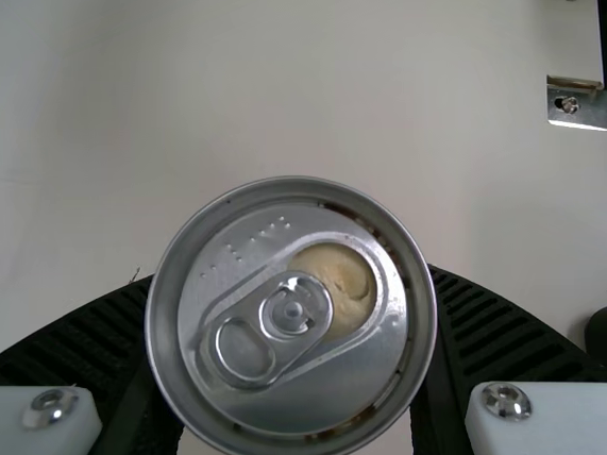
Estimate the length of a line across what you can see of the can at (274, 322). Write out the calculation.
Real size ≈ 6.0 cm
Edge pixels: (146, 322), (435, 322)
Apparent size = 435 − 146 = 289 px
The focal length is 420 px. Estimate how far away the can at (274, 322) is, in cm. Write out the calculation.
Distance from the camera = focal length × real size / apparent size = 420 × 6.0 / 289 = 8.7 cm
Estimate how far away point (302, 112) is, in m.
0.266
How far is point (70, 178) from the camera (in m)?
0.246
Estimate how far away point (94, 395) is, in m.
0.077
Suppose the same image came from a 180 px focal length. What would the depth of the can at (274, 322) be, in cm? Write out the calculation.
Distance from the camera = focal length × real size / apparent size = 180 × 6.0 / 289 = 3.7 cm
